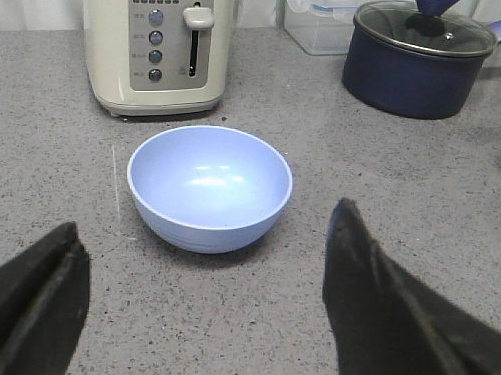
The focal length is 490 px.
Prompt: Hit the white toaster sideways toward the nearest side edge of the frame. Which way is that, right or left? Return JSON.
Response: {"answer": "left"}

Prompt: From the camera's perspective, should a hand pushing the white toaster sideways away from the gripper start on its right or left side? Return JSON.
Response: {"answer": "right"}

